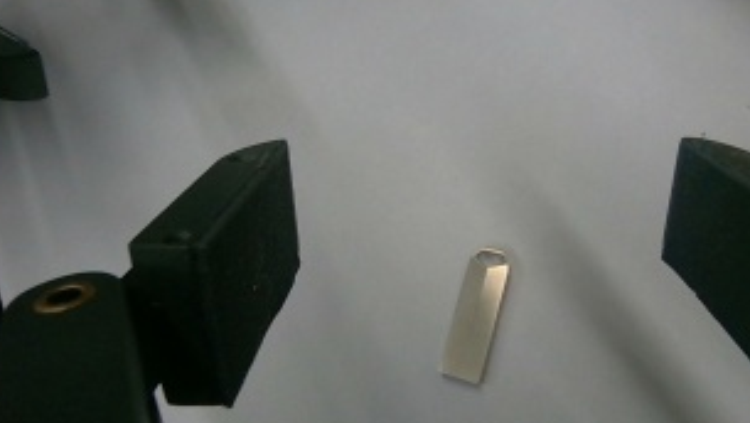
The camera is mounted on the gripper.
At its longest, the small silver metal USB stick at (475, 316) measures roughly 0.04 m.
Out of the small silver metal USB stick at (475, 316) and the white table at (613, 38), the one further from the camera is the white table.
